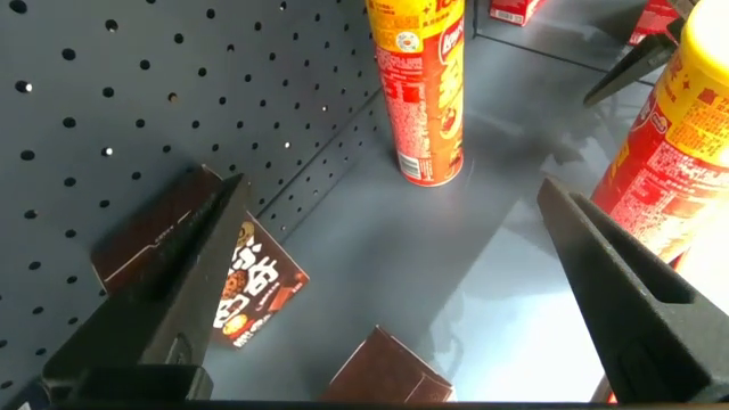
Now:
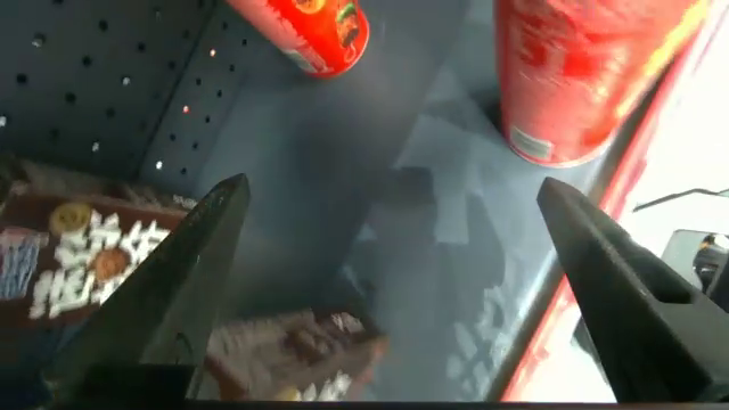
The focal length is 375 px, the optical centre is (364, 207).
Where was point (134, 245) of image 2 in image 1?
[256, 273]
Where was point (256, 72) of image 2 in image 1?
[361, 167]
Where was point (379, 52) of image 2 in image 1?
[469, 177]
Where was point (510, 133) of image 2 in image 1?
hidden
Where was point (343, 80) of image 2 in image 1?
[437, 190]
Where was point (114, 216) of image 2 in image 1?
[259, 246]
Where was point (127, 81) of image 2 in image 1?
[287, 146]
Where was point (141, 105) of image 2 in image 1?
[286, 166]
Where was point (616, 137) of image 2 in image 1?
hidden
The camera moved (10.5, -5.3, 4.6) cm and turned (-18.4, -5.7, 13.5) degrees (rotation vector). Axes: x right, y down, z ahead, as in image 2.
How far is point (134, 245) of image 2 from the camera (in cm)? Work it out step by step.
In image 1: (256, 273)
Lens distortion: small
With the camera's turn undone = (256, 273) rotated by (18.4, 5.7, -13.5) degrees = (300, 171)
Parallax in x = 300 - 134 = 166 px
Pixels from centre = 300 - 364 = -64 px
Depth = (focal length * move right - pixels from centre * move ahead) / parallax = (375 * 10.5 - (-64) * 4.6) / 166 = (3937.5 - (-294.4)) / 166 = 4231.9 / 166 = 25.5 cm
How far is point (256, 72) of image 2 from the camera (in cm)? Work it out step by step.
In image 1: (361, 167)
Lens distortion: small
With the camera's turn undone = (361, 167) rotated by (18.4, 5.7, -13.5) degrees = (374, 34)
Parallax in x = 374 - 256 = 118 px
Pixels from centre = 374 - 364 = 10 px
Depth = (focal length * move right - pixels from centre * move ahead) / parallax = (375 * 10.5 - 10 * 4.6) / 118 = (3937.5 - 46) / 118 = 3891.5 / 118 = 33.0 cm
